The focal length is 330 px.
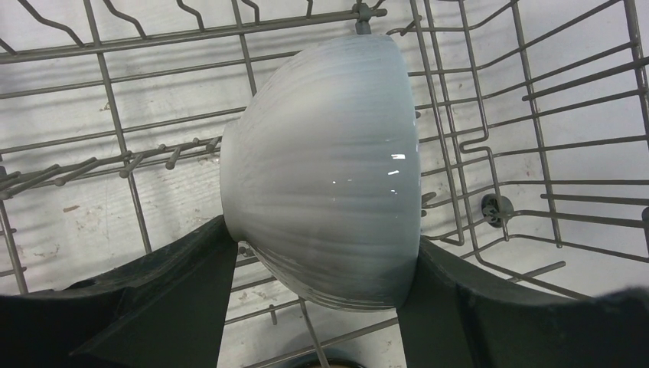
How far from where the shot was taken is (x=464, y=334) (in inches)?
2.66

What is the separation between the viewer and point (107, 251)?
11.35 inches

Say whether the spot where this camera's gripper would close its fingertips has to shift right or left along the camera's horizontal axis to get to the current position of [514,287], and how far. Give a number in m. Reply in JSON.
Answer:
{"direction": "right", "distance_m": 0.050}

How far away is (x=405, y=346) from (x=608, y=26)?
491 millimetres

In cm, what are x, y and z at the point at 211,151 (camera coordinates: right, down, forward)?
(-10.0, -3.3, 29.7)

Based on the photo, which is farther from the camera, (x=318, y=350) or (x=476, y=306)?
(x=318, y=350)

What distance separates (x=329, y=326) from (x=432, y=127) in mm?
229

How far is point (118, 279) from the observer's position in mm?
78

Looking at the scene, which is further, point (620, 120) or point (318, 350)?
point (620, 120)

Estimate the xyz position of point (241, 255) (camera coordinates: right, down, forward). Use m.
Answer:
(-0.076, 0.063, 0.311)

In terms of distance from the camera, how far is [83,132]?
282mm

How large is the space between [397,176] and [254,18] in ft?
0.930

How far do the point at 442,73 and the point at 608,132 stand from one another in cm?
24.0

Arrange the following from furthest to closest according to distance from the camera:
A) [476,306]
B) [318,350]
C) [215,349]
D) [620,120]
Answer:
1. [620,120]
2. [318,350]
3. [215,349]
4. [476,306]

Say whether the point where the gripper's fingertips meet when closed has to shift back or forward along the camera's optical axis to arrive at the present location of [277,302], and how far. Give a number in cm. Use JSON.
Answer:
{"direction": "forward", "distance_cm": 17.3}

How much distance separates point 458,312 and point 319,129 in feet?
0.187

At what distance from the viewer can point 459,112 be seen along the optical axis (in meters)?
0.356

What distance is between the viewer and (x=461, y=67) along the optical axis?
35.7cm

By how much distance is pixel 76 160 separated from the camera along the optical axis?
0.281m

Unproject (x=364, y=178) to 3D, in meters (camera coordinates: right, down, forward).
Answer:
(0.011, -0.003, 0.089)

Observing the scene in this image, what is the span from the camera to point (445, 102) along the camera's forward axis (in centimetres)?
34.1

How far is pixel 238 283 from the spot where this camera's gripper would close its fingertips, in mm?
194

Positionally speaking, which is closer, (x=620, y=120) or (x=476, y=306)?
(x=476, y=306)

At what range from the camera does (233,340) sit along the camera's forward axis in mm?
314

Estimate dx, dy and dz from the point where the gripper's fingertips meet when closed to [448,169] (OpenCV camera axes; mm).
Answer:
(119, -34, 150)

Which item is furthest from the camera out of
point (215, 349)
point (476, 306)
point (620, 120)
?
point (620, 120)

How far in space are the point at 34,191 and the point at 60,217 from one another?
2.9 centimetres
